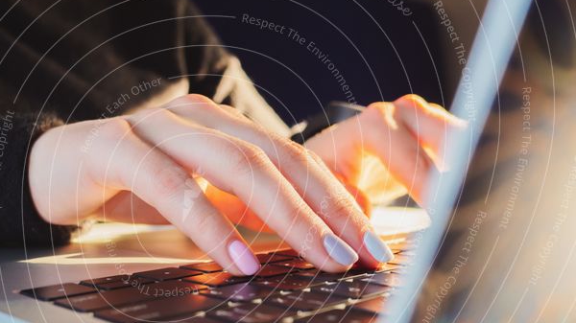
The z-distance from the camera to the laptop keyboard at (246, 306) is 14.9 inches.
